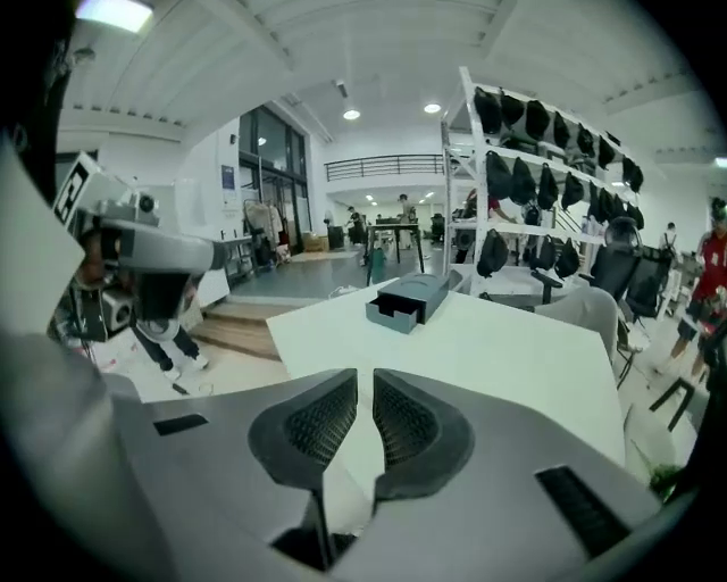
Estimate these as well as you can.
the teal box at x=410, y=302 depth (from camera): 44.7 cm
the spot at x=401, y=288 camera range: 51.1 cm
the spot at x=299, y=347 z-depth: 37.4 cm
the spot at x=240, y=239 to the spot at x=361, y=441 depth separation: 234.1 cm
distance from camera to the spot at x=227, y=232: 249.0 cm
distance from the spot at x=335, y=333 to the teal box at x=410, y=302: 21.1 cm
